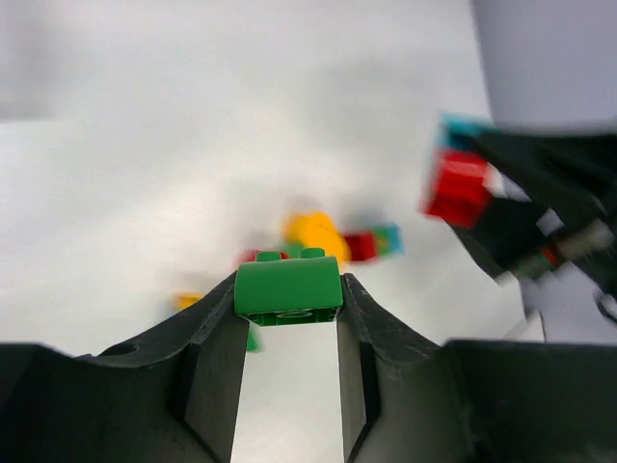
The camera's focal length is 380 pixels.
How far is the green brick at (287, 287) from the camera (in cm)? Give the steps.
Real size: about 3.2 cm
Edge pixels: (234, 291), (341, 284)
Apparent size = sqrt((341 - 234)^2 + (291 - 284)^2) = 107 px
Depth = focal length * real size / apparent size = 380 * 3.2 / 107 = 11.4 cm
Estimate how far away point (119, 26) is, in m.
0.273
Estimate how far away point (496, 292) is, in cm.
59.0
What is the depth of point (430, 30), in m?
0.505
